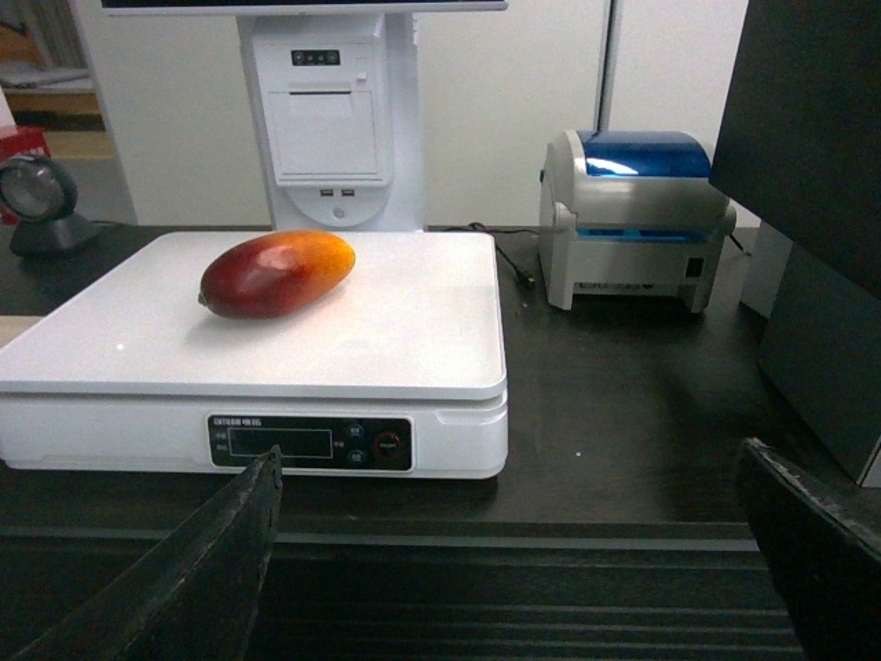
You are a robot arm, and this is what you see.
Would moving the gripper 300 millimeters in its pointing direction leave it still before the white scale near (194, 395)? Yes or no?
no

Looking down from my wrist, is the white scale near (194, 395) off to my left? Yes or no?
yes

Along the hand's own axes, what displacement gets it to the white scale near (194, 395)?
left: 175 millimeters; down: 135 millimeters; forward: 208 millimeters

